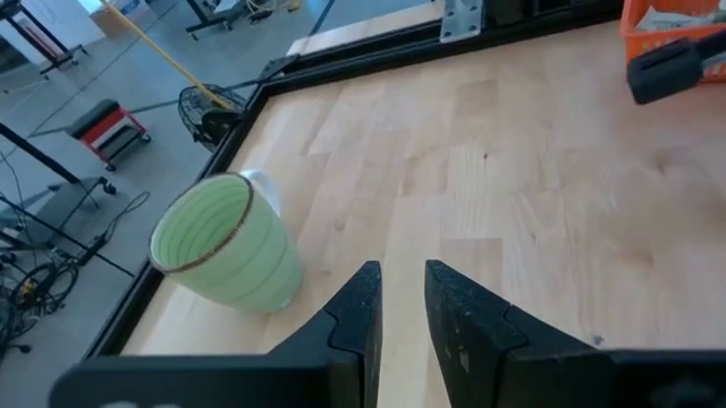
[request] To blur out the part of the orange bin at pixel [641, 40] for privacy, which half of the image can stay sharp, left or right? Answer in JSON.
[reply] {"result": "left"}
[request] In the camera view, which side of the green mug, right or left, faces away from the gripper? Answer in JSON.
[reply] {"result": "left"}
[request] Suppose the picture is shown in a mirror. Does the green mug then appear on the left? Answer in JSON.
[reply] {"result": "no"}
